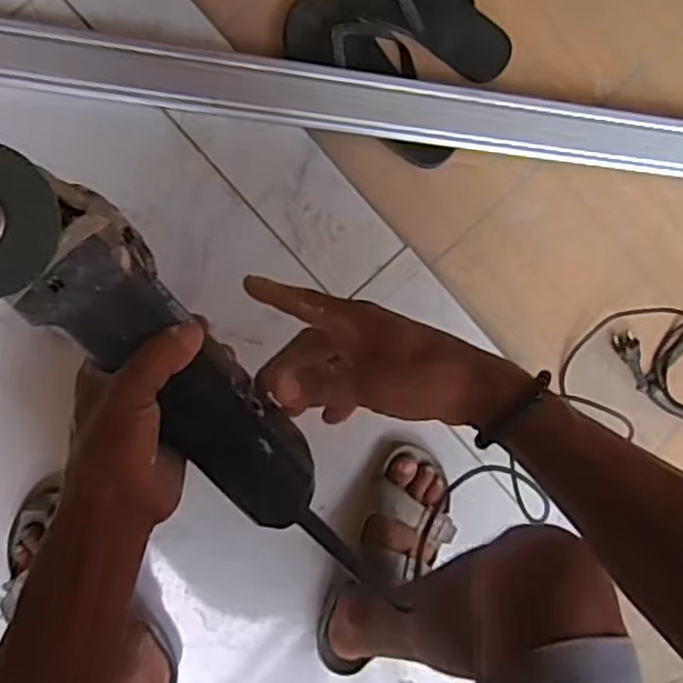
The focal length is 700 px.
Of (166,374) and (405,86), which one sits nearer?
(166,374)

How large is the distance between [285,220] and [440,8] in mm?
318

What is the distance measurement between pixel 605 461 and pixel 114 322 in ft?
0.913

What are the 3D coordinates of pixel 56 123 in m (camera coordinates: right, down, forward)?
(-0.321, -0.246, 0.776)

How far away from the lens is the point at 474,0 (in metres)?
0.825

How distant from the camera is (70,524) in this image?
38.0 centimetres

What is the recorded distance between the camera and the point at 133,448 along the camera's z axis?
1.280 ft

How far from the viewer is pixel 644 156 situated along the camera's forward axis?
0.878 metres

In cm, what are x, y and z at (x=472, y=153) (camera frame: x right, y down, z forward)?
(16.6, -23.9, 85.9)

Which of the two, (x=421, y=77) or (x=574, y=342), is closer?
(x=421, y=77)

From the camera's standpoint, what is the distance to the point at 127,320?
411 millimetres

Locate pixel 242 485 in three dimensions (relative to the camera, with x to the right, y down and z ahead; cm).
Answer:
(-5.8, 8.3, 43.4)

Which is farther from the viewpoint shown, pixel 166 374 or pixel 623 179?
pixel 623 179

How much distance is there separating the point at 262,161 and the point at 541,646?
571mm

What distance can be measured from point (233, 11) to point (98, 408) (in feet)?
1.900

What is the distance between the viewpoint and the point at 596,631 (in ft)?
1.519

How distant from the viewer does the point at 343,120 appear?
814mm

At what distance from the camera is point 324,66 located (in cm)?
79.7

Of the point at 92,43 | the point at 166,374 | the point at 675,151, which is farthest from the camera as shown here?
the point at 675,151

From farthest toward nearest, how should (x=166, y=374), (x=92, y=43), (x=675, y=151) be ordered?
(x=675, y=151)
(x=92, y=43)
(x=166, y=374)

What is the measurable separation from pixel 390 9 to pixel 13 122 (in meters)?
0.452

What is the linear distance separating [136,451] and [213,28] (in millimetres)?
577

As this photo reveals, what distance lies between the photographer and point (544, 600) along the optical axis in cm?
48.2
